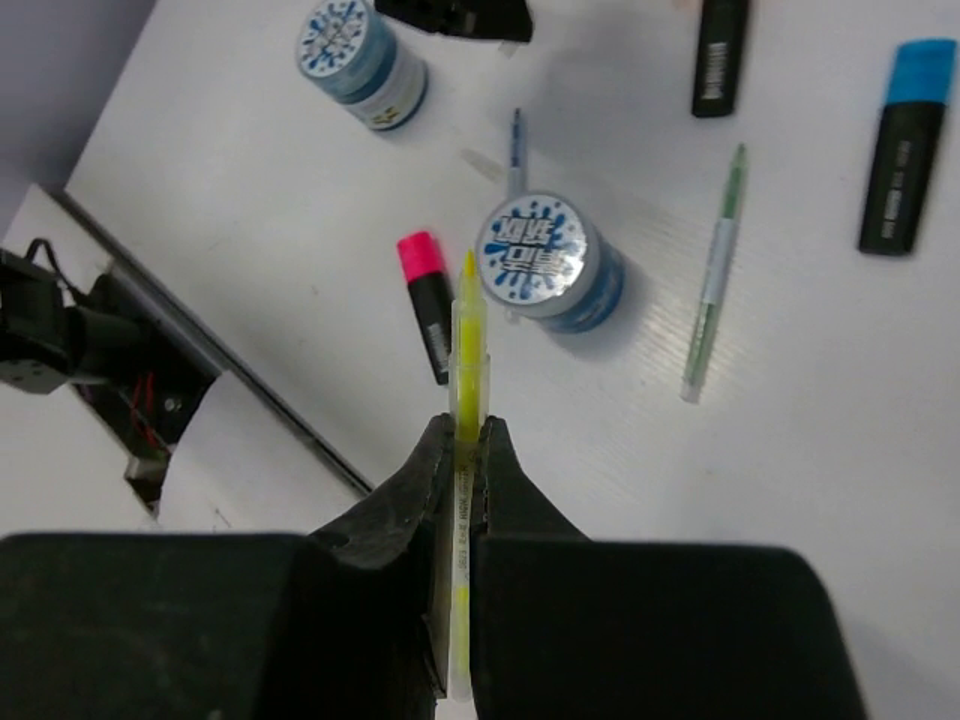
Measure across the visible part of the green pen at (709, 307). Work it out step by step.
Actual size ≈ 14.5 cm
Opposite edges: (690, 400), (744, 146)
Size in the image = √((744 − 690)² + (400 − 146)²) = 260 px
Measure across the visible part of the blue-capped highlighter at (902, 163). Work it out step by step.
Actual size ≈ 10.6 cm
Opposite edges: (882, 253), (930, 40)
Size in the image = √((930 − 882)² + (253 − 40)²) = 218 px
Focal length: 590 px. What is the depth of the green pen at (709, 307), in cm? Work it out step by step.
Distance from the camera = focal length × actual size / size in the image = 590 × 14.5 / 260 = 32.9 cm
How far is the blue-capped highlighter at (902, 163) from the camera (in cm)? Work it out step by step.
Distance from the camera = focal length × actual size / size in the image = 590 × 10.6 / 218 = 28.7 cm
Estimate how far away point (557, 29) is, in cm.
39.1
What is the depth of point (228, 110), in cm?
52.9
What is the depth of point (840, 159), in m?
0.30
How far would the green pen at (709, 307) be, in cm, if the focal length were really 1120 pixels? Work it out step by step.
Distance from the camera = focal length × actual size / size in the image = 1120 × 14.5 / 260 = 62.5 cm
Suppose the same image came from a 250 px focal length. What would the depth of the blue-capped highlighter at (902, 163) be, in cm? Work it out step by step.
Distance from the camera = focal length × actual size / size in the image = 250 × 10.6 / 218 = 12.2 cm
